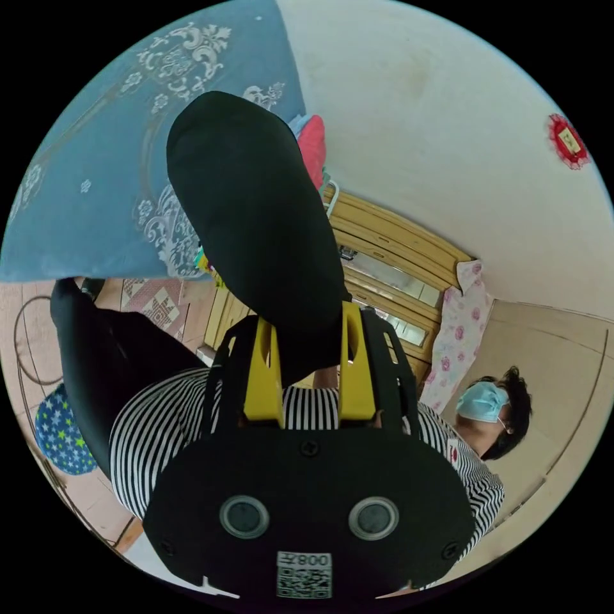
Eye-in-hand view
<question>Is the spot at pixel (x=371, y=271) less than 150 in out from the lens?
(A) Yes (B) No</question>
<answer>A</answer>
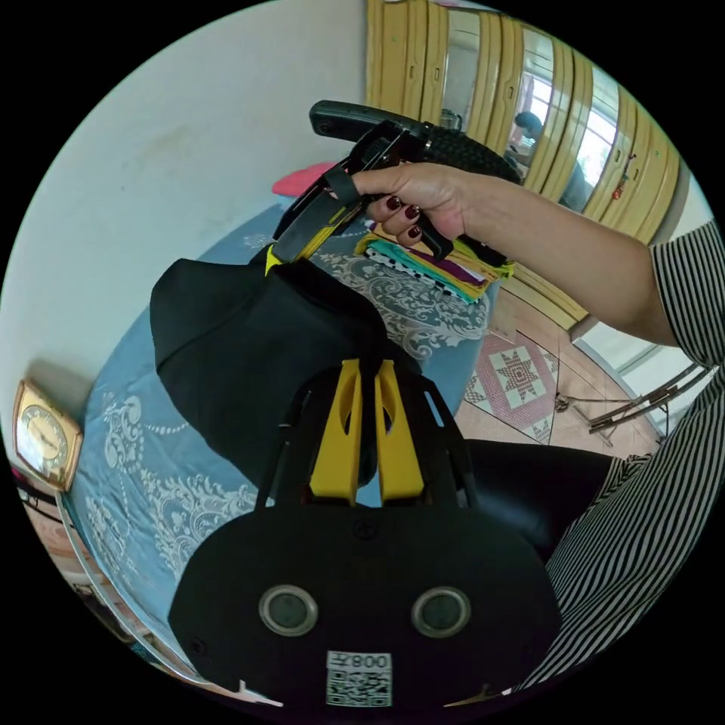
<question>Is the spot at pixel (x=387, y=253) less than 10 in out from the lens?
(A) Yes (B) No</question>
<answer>B</answer>
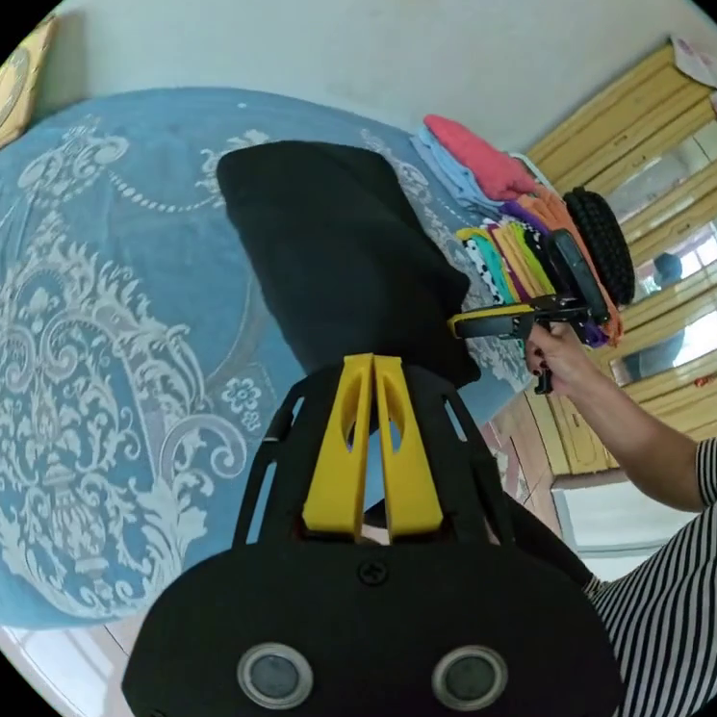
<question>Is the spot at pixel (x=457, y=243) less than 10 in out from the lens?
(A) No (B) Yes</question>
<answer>A</answer>
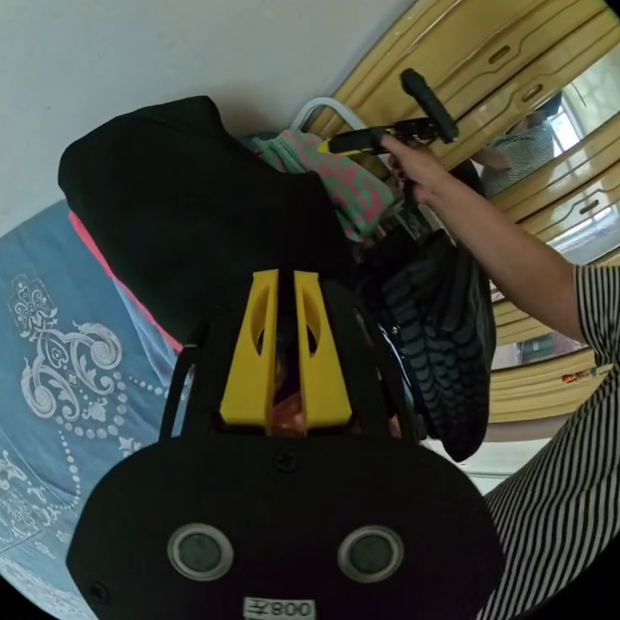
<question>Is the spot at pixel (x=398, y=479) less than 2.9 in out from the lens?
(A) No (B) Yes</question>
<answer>B</answer>
